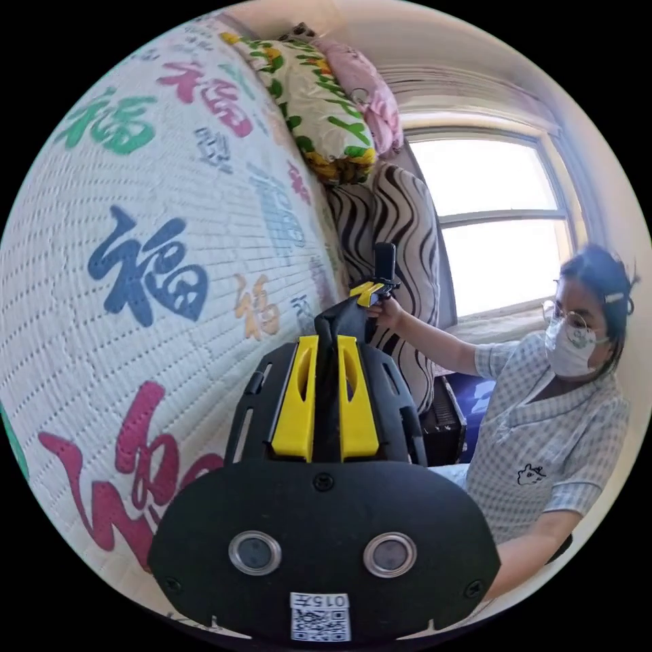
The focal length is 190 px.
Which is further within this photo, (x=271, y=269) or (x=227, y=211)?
(x=271, y=269)

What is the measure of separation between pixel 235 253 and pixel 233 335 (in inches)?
3.26

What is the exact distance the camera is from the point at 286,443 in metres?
0.063

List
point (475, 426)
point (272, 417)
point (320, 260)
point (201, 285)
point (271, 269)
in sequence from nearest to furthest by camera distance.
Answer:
point (272, 417), point (201, 285), point (271, 269), point (320, 260), point (475, 426)

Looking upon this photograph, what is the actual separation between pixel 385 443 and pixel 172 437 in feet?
0.389

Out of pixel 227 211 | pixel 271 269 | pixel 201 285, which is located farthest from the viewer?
pixel 271 269

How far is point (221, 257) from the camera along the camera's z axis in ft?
0.483

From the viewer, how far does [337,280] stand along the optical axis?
57.0 centimetres

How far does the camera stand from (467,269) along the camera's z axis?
1.129 m

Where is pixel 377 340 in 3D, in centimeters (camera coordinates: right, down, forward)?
(17.7, 2.6, 67.3)

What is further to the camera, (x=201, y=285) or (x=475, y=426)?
(x=475, y=426)

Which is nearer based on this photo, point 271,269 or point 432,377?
point 271,269

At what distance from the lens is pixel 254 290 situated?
0.613ft

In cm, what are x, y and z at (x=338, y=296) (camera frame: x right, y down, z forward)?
(2.9, -10.4, 53.0)

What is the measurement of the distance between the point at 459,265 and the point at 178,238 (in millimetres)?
1547

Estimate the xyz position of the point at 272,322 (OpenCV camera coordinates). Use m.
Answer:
(-0.062, -0.013, 0.208)

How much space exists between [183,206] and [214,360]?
129 millimetres

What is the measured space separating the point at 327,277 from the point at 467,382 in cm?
99.8

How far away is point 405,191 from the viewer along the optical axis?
576 millimetres

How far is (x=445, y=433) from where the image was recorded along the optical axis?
63.1 cm

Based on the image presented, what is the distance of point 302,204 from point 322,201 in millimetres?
311

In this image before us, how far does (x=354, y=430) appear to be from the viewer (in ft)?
0.219

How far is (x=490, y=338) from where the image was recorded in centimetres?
88.3
